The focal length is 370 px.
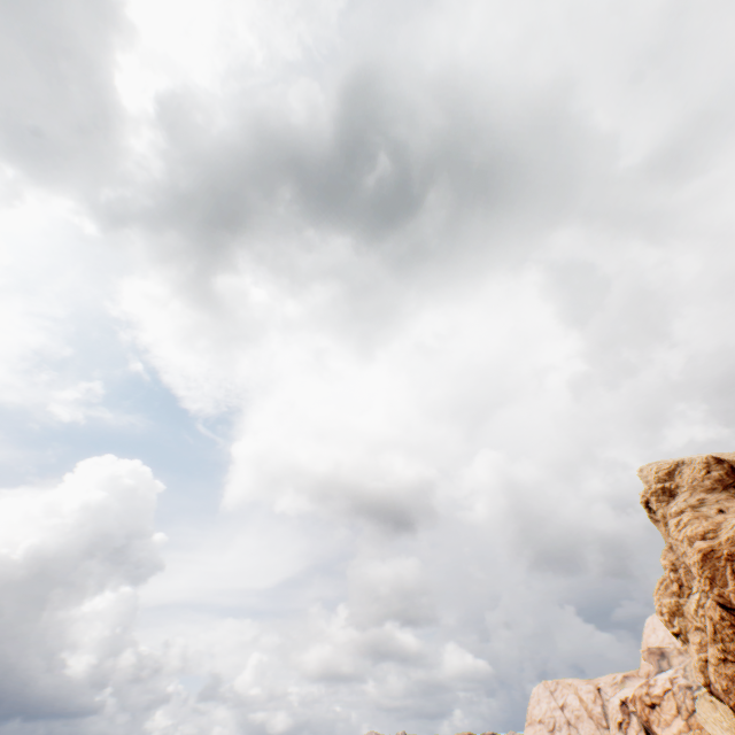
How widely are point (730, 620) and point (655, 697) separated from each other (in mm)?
84966

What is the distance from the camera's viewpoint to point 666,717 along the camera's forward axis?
74.7m

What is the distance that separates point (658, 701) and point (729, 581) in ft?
284

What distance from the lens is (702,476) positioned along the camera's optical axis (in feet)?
112

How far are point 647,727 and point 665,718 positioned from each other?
6829 mm

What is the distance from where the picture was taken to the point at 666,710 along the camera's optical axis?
75062mm

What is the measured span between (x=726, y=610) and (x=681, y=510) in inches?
491

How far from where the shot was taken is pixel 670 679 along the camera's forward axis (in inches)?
3061

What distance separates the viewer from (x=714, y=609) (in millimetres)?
24062

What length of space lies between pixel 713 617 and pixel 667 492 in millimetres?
14572

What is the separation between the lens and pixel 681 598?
28234 mm

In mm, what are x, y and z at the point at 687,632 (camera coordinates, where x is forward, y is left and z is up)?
(27438, -23879, -19764)

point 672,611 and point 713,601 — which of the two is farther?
point 672,611

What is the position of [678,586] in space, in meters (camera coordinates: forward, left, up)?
(28.56, -24.14, -17.00)

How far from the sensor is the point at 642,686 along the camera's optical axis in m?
79.8

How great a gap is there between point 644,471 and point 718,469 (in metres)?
9.81

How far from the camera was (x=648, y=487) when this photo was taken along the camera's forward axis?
37812mm

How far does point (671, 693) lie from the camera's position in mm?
75688

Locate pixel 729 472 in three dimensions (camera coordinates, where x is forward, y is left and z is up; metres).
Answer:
(32.94, -32.47, -9.42)

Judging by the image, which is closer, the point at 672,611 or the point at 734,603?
the point at 734,603
